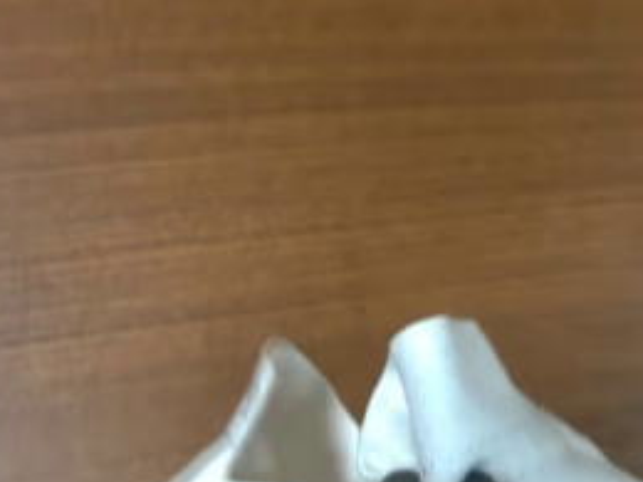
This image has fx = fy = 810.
Query: How far is pixel [364, 213] from me, looking through this camera? A rough figure will do. Write numbers in words.
Result: two hundred ninety-two millimetres
Query: depth from camera for pixel [100, 122]
A rough figure will do. Write numbers in words.
Result: two hundred ninety-four millimetres
Query: Depth to pixel [114, 238], please. A rough figure will do. Write numbers in words.
Result: two hundred eighty-two millimetres
